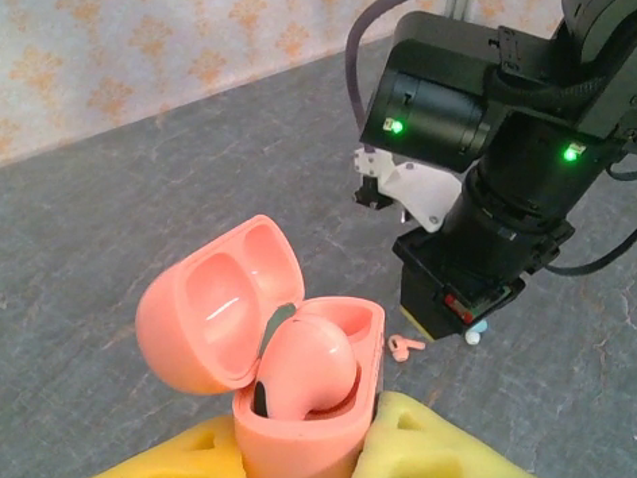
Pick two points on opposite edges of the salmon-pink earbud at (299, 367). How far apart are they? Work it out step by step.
Physical size ≈ 1.4 cm
Endpoints: (260, 361), (355, 376)
Apparent size = sqrt((355 - 260)^2 + (376 - 361)^2) = 96 px
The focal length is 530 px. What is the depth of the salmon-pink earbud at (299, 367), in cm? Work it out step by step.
Distance from the camera = focal length * physical size / apparent size = 530 * 1.4 / 96 = 7.7 cm
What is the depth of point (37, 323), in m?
0.48
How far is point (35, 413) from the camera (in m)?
0.42
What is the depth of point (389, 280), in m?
0.52
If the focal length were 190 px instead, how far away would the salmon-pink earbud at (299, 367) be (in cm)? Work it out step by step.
Distance from the camera = focal length * physical size / apparent size = 190 * 1.4 / 96 = 2.8 cm
